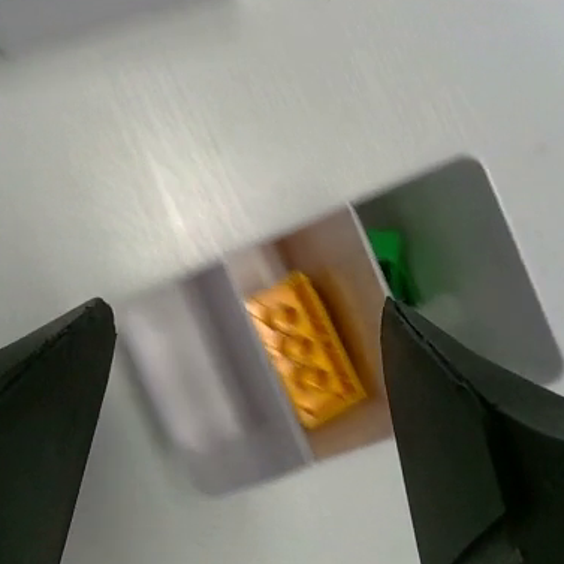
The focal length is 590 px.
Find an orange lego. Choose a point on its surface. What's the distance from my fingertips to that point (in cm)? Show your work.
Where the fingertips would meet: at (246, 315), depth: about 14.9 cm
Orange lego: at (292, 322), depth: about 26.8 cm
Forward = object depth - fingertip depth = 26.8 - 14.9 = 11.9 cm
Right of the fingertips: about 1.6 cm
Down from the fingertips: about 1.7 cm
Distance = sqrt(forward^2 + right^2 + down^2) = sqrt(11.9^2 + 1.6^2 + 1.7^2) = 12.1 cm
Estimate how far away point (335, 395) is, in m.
0.273
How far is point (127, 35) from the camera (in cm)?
33.2
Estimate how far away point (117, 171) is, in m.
0.326
